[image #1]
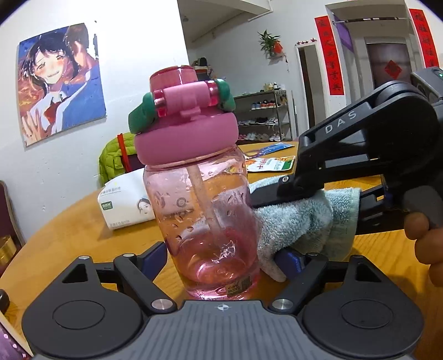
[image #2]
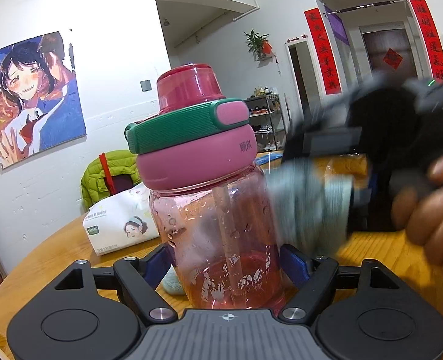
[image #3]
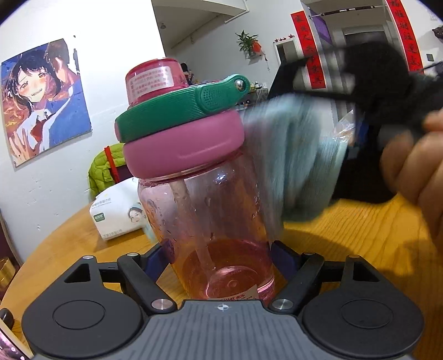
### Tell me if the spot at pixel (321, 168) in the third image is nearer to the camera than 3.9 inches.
no

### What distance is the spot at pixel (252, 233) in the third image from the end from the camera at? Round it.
5 inches

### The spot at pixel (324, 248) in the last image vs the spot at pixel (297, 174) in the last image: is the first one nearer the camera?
no

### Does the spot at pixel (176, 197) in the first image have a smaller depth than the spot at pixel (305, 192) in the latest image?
yes

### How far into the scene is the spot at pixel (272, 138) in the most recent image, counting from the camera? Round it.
5 inches

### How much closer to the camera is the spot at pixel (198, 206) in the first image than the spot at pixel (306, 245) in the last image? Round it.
4 inches

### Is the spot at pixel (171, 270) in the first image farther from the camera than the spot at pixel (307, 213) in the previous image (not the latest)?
yes

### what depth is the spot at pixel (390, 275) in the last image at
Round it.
5 inches

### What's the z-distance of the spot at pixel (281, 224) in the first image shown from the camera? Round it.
5 inches

